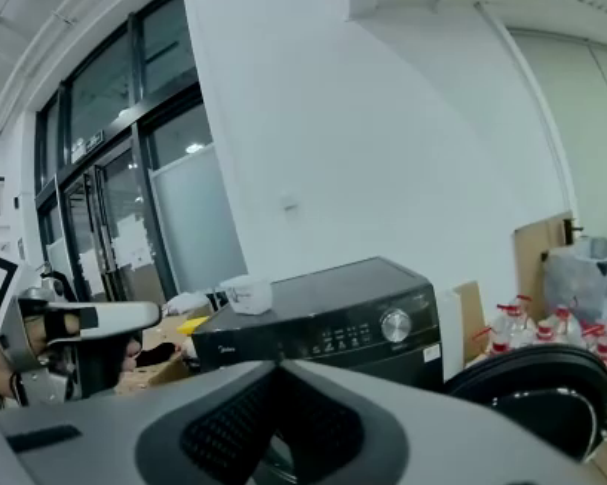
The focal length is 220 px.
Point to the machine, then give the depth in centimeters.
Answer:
[322,312], 44.8 centimeters

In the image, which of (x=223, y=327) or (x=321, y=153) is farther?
(x=321, y=153)

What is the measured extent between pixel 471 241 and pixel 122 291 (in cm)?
311.1

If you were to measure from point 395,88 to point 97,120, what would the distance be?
326.2cm

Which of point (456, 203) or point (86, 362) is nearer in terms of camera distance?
point (86, 362)

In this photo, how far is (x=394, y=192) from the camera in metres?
1.244

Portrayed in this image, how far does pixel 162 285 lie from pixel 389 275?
199.9 centimetres

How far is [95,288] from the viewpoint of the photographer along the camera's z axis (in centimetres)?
204.3

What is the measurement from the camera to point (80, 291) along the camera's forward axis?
2010mm

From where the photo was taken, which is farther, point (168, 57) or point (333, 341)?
point (168, 57)

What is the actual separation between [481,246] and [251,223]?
1.428 meters

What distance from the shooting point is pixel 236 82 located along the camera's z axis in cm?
128.8

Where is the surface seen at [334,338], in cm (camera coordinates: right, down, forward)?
(6.8, 20.0, 44.4)

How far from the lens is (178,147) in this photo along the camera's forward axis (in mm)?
1812

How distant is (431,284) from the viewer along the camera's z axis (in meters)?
0.439

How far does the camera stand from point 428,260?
1.251m

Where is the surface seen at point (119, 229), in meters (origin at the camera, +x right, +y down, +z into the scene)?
(-1.913, -0.156, 1.888)

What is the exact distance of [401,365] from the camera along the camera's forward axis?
43.7 cm
